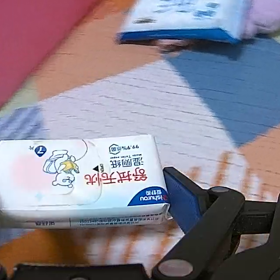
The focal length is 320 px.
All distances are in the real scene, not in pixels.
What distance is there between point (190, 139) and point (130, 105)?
6.0 cm

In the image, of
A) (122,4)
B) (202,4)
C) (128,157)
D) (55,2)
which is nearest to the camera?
(128,157)

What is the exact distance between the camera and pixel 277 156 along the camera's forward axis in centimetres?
21.2

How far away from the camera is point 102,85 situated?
0.28 meters

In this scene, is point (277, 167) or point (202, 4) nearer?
point (277, 167)

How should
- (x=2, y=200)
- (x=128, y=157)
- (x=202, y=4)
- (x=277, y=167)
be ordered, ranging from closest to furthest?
1. (x=2, y=200)
2. (x=128, y=157)
3. (x=277, y=167)
4. (x=202, y=4)

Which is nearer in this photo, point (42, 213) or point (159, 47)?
point (42, 213)

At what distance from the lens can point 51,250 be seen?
0.578ft

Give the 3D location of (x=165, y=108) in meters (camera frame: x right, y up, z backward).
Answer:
(0.020, 0.024, -0.254)

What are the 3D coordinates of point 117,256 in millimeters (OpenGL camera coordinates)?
(-11, -65, -174)

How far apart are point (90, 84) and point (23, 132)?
0.245 feet

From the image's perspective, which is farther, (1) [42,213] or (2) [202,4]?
(2) [202,4]

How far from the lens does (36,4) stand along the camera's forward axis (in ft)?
0.92

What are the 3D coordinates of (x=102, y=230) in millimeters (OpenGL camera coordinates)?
(-20, -53, -185)

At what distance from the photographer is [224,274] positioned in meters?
0.06

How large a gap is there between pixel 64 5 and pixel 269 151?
257mm

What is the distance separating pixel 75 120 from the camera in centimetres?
25.4

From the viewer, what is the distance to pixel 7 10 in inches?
9.60

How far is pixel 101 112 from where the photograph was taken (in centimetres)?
25.7

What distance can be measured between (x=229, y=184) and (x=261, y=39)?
7.08 inches

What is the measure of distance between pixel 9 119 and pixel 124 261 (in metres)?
0.16

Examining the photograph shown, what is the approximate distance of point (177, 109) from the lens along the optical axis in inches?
9.89

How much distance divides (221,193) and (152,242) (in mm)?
86
